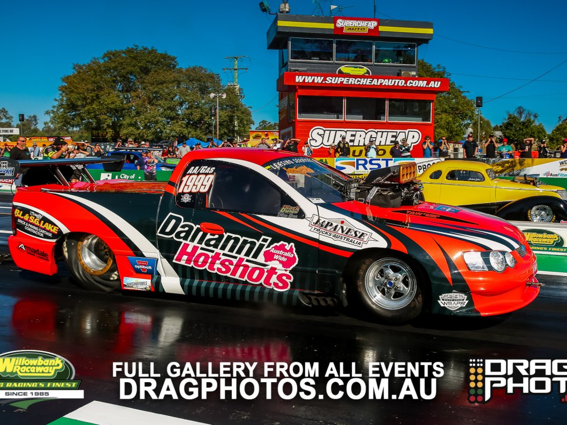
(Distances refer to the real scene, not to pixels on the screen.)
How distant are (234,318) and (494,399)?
8.77 ft

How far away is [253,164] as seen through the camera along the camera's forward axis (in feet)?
19.3

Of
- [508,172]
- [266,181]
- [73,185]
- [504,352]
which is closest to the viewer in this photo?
[504,352]

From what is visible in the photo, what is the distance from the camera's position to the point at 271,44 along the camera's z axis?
103ft

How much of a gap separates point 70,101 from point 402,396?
65.0 meters

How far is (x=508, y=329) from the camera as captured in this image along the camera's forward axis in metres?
5.46

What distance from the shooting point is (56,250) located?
267 inches

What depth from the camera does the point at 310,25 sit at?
28952 mm

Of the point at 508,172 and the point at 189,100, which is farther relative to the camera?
the point at 189,100

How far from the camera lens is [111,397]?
13.2ft

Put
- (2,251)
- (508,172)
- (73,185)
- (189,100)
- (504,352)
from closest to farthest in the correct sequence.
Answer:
(504,352) → (73,185) → (2,251) → (508,172) → (189,100)

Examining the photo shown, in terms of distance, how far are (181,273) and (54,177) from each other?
2703mm

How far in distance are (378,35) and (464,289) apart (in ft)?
86.7

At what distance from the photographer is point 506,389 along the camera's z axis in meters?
4.18

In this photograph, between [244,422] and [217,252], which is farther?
[217,252]

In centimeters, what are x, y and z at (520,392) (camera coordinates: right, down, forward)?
(170, 129, 415)

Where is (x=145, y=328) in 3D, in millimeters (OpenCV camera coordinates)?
(-1307, 1099, 5519)

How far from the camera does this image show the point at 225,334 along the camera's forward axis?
5.31m

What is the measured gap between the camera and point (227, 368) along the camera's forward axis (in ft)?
14.8

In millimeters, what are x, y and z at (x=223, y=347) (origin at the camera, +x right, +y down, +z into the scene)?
(-510, 1158, 4977)

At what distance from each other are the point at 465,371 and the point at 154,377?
7.80 feet

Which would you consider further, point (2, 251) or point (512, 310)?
point (2, 251)

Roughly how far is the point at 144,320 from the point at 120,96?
62772 mm
